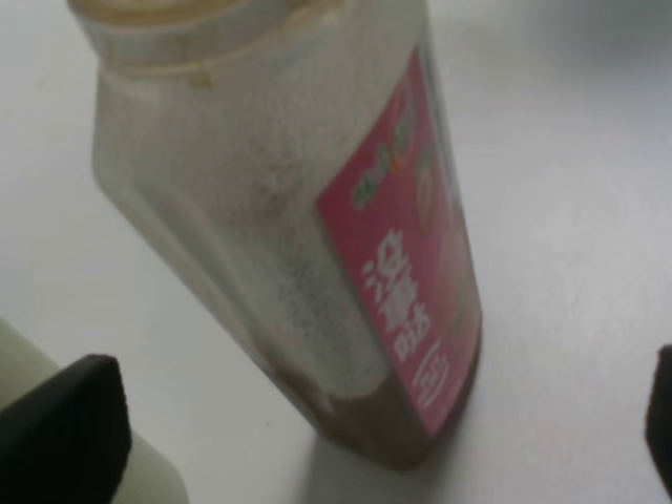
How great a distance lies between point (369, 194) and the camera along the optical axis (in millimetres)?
102

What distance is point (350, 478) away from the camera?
18.6cm

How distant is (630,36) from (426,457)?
17.2cm

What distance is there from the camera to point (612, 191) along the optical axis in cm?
21.0

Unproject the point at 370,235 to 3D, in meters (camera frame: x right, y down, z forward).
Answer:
(0.006, -0.002, 0.106)

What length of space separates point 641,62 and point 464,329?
133 mm

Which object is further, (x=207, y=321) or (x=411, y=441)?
(x=207, y=321)

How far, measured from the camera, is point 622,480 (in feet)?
0.54

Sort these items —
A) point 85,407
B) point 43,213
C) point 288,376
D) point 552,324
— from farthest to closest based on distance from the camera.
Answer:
1. point 43,213
2. point 552,324
3. point 288,376
4. point 85,407

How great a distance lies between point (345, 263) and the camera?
4.16 inches

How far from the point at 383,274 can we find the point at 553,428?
0.303 ft

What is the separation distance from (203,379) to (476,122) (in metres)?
0.14

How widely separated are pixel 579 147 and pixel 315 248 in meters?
0.15

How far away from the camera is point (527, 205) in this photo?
0.22 meters

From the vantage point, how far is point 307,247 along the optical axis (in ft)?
0.33

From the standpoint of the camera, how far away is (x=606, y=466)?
0.550 ft

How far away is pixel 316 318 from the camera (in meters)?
0.12

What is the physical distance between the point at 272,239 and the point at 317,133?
1.8 centimetres

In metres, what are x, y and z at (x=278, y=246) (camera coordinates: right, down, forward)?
(-0.009, 0.000, 0.099)

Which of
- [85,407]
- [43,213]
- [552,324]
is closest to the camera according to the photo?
[85,407]

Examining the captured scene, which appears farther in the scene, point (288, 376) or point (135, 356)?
point (135, 356)

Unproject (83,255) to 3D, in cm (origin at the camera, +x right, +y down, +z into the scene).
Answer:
(-10.8, 0.3, 27.5)

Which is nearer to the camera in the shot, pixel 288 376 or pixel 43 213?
pixel 288 376
